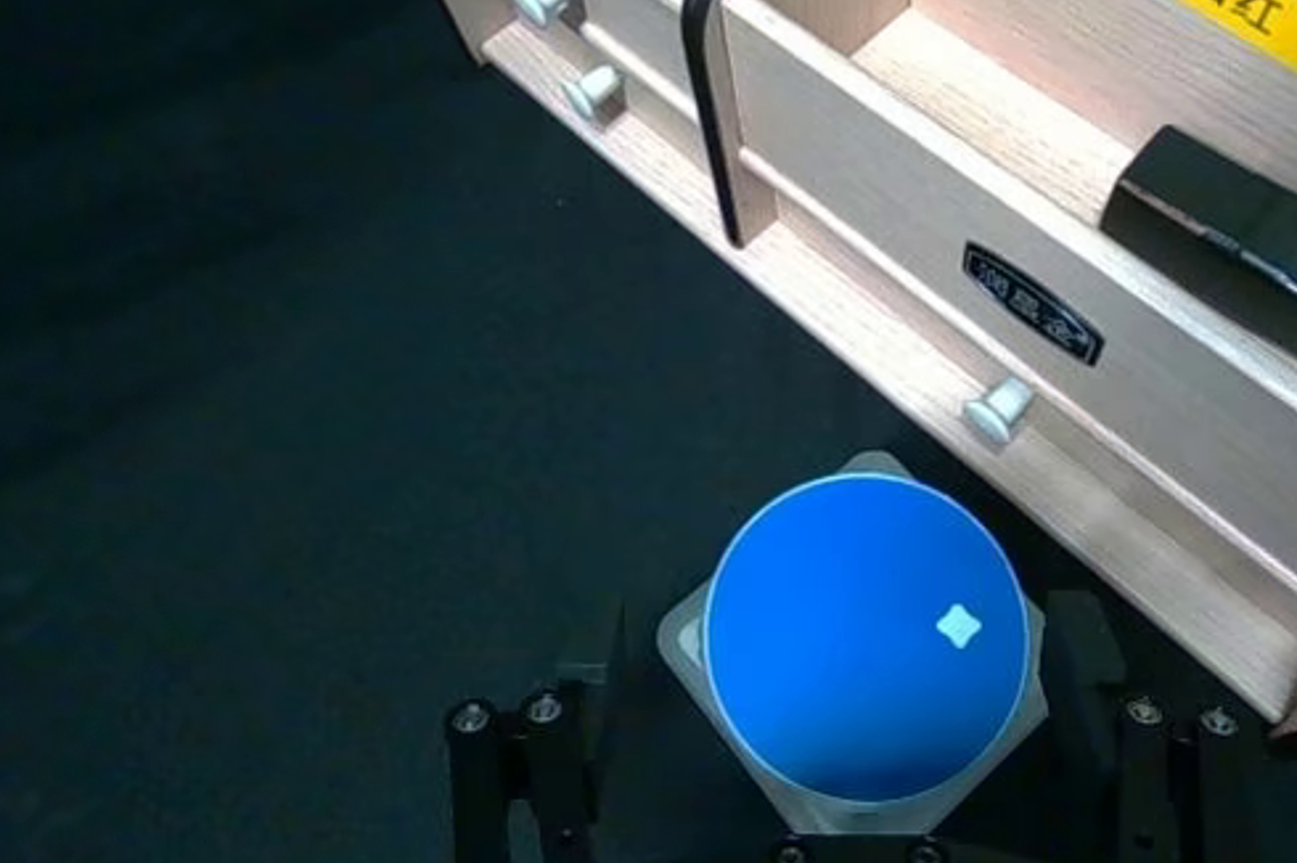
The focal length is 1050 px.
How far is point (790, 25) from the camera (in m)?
0.19
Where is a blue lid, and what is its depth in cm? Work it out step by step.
Location: (866, 623)
Opposite edges: (866, 475), (866, 800)
Size in the image = 800 - 475 = 325 px
True size ≈ 5.2 cm
Depth = focal length * true size / size in the image = 1050 * 5.2 / 325 = 16.8 cm
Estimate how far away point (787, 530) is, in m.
0.18
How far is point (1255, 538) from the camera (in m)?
0.18
